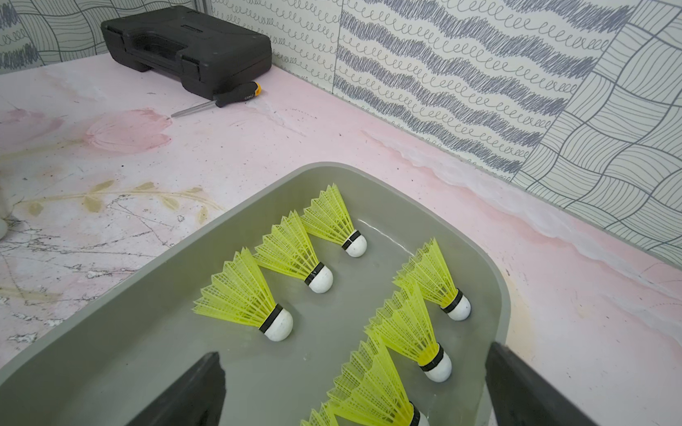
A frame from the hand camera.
- Taking the spot at pixel (238, 287) as the closer one, how much farther is the spot at pixel (605, 277)?
- 13.2 cm, approximately.
- Tell me how far it is between the spot at pixel (605, 277) and the spot at pixel (35, 130).
- 80.5 cm
- If I'm looking through this camera, how far away is the spot at pixel (130, 236)?
- Around 30.7 cm.
- the depth at the spot at pixel (47, 325)?
- 24.3 cm, roughly.
- I need to know: is the spot at pixel (162, 199) over 15 cm from the camera? (Y/N)
- Y
- Let me know whether the spot at pixel (549, 258) is farther from the camera than 23 cm. (Y/N)
- Y
